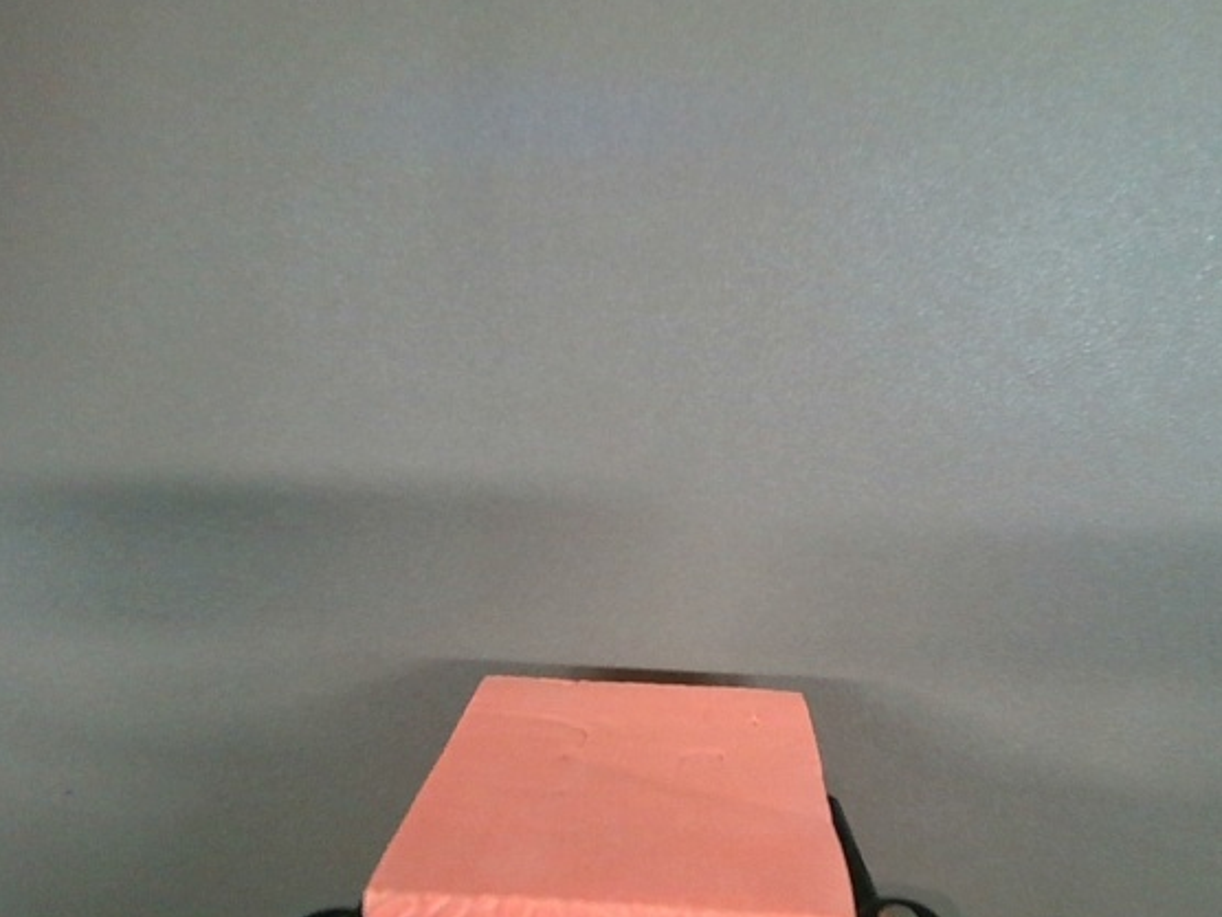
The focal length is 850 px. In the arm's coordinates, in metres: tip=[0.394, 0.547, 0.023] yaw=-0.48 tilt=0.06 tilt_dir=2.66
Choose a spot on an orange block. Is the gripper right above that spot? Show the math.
Orange block: pixel (609, 867)
Going straight down, the gripper lands at: (646, 781)
Error right in the image ≈ 0.004 m
Error up in the image ≈ 0.023 m (as if seen from straight overhead; perspective puts the point's pixel below the landing spot)
Image right, in the arm's axes = (cos(yaw), sin(yaw)) = (cos(-0.48), sin(-0.48)) = (0.887, -0.462)
Image up, in the arm's axes = (-sin(yaw), cos(yaw)) = (0.462, 0.887)
Move = error right × image right + error up × image up = 0.004 × (0.887, -0.462) + 0.023 × (0.462, 0.887) = (0.014, 0.019) m
Target = tip + move = (0.394, 0.547) + (0.014, 0.019) = (0.408, 0.566) m
Length of the move = √(0.014² + 0.019²) = 0.024 m
Lined up (within 0.02 m)? 0.024 ≥ 0.02, so no
